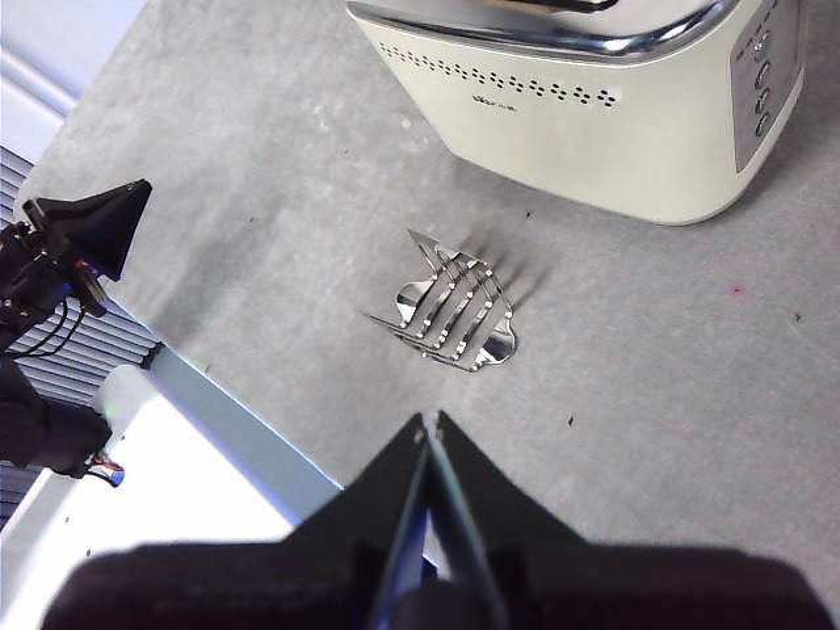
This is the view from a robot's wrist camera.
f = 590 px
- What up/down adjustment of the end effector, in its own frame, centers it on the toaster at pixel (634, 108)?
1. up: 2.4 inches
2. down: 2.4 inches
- 1
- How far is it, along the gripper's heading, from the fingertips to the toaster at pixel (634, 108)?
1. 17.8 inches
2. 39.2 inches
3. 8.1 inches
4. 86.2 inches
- 3
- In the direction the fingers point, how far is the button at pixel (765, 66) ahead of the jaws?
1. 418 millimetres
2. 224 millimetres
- 2
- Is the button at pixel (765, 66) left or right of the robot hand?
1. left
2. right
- 2
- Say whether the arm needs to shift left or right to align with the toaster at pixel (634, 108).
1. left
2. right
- 2
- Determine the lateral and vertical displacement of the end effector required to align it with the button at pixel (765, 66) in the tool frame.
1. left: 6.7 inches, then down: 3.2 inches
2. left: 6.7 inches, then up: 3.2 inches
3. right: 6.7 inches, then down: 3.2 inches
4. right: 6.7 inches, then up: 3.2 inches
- 4
